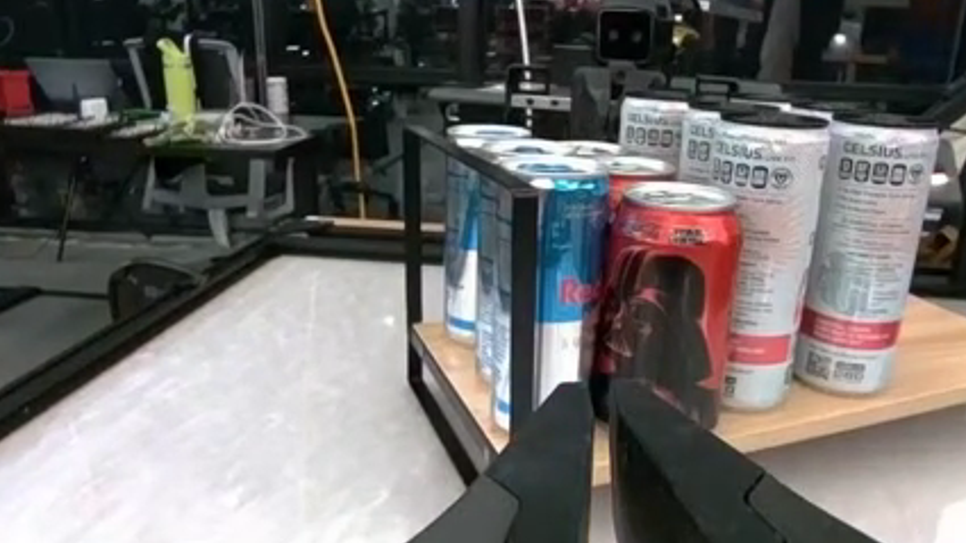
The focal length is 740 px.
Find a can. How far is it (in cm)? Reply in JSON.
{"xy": [885, 146], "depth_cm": 37.6}
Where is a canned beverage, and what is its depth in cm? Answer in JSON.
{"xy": [571, 180], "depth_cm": 32.6}
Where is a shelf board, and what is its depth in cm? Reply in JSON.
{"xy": [964, 362], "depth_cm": 47.5}
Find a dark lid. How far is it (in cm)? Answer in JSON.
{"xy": [783, 119], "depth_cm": 36.8}
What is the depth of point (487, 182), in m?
0.335
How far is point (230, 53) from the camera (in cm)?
234.3
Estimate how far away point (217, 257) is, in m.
0.708
